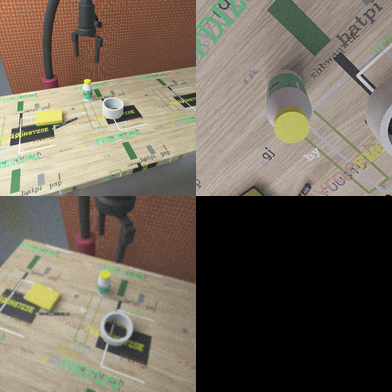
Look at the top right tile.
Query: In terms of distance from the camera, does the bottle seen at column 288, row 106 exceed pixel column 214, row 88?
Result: no
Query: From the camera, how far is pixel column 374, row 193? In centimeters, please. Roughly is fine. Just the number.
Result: 40
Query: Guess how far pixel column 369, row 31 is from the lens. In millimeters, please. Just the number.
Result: 313
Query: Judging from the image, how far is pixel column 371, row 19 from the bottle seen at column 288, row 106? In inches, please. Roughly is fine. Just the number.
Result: 6
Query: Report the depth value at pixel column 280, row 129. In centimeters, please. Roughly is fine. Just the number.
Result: 23
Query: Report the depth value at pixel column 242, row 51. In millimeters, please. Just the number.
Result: 308
